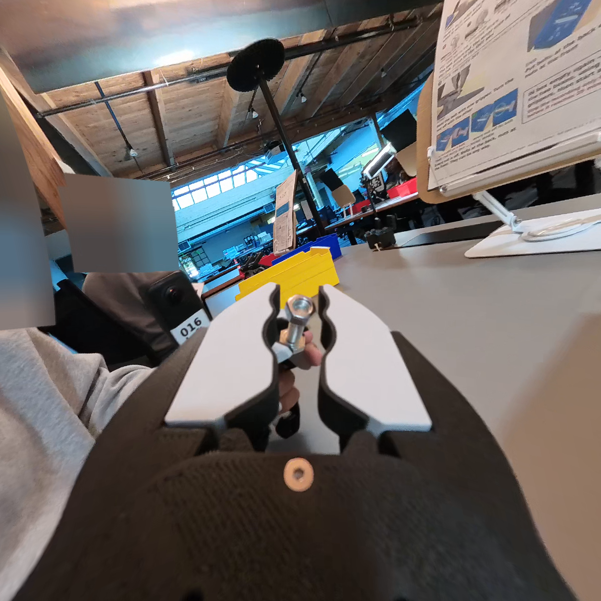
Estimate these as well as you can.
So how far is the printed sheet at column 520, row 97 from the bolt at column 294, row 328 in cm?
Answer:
~45.7 cm.
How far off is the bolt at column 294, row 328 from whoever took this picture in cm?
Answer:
~15.6 cm.
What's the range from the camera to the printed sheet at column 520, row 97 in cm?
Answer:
~34.1 cm.
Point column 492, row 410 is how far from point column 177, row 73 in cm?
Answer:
~476.7 cm.
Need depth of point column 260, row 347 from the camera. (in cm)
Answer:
~8.7 cm.
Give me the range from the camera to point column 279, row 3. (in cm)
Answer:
~221.6 cm.
